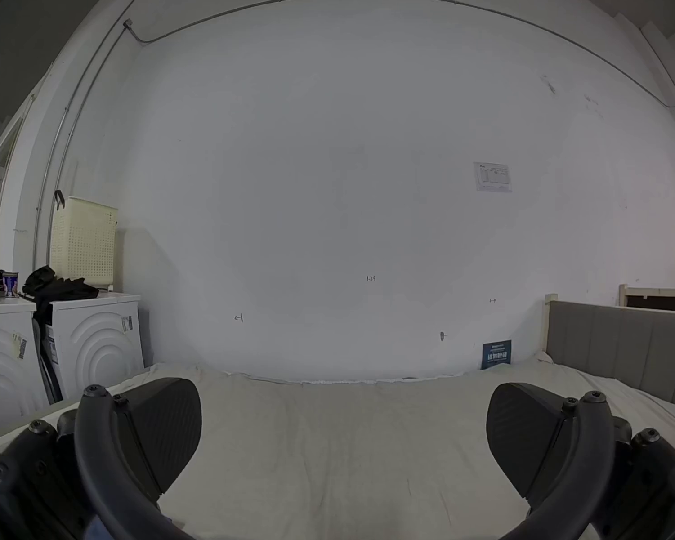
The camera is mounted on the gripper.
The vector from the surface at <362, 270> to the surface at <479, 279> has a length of 579 mm.
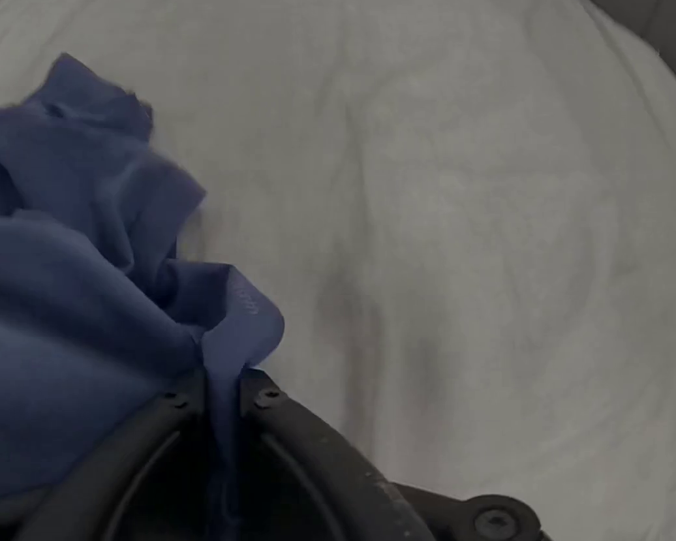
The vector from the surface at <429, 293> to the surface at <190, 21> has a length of 262 mm.
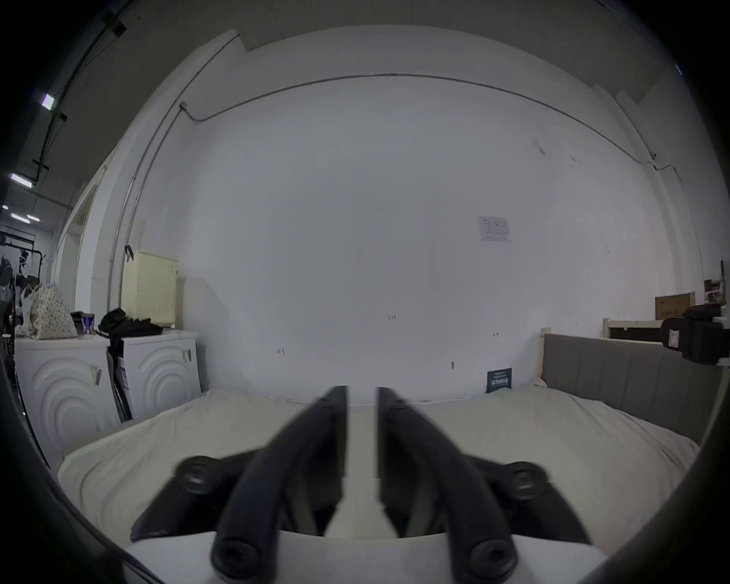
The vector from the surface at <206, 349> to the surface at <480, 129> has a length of 2627 mm.
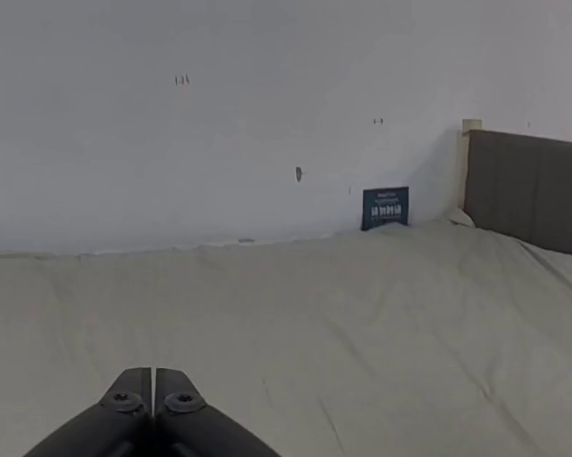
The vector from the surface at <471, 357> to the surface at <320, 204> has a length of 758 mm.
